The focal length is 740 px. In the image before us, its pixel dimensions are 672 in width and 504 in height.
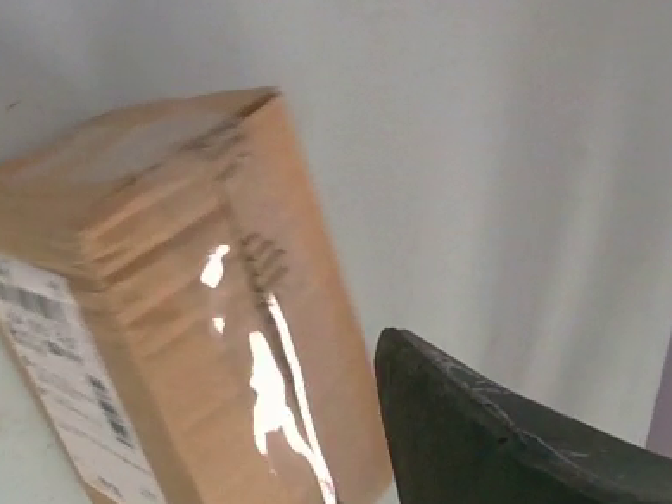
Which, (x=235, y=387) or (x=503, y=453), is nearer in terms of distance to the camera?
(x=503, y=453)

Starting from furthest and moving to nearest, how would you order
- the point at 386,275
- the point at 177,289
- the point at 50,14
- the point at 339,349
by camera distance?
the point at 386,275, the point at 50,14, the point at 339,349, the point at 177,289

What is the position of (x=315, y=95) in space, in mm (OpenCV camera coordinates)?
(-14, -91, 438)

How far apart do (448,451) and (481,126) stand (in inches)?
18.45

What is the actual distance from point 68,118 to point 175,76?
0.209 ft

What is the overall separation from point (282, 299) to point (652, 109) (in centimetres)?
59.4

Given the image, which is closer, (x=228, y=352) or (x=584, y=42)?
(x=228, y=352)

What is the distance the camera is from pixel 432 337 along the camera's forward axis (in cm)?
54.8

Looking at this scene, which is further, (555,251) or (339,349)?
(555,251)

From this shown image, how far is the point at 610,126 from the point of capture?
69.7 cm

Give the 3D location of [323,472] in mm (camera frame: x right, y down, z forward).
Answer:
(-6, 85, 289)

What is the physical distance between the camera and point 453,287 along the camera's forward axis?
559mm

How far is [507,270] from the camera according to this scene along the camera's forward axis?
0.606m

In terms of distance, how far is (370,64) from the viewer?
1.538 feet

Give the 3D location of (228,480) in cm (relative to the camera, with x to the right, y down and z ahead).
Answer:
(-3.8, 8.0, 25.7)

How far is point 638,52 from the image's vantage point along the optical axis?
2.356ft

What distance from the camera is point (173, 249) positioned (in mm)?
225

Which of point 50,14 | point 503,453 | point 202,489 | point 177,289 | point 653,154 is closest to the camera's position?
point 503,453

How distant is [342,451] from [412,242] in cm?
24.2

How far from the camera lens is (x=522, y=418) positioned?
10.2 cm

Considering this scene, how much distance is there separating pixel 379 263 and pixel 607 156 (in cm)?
30.2

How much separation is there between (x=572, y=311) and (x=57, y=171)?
535 millimetres

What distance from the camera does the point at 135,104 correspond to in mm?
328
